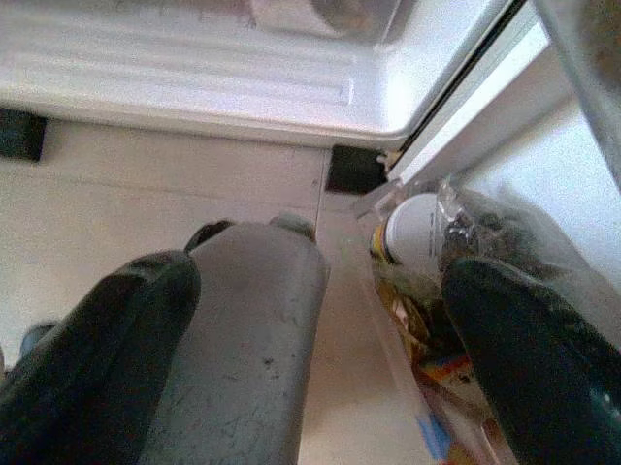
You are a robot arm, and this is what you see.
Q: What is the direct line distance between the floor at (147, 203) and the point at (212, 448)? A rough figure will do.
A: Approx. 546 millimetres
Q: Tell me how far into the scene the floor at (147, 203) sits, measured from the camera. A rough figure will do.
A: Approx. 576 millimetres
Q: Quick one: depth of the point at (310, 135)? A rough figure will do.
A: Approx. 530 millimetres
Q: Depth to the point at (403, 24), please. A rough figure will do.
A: Approx. 489 millimetres
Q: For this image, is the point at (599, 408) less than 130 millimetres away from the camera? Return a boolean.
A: True
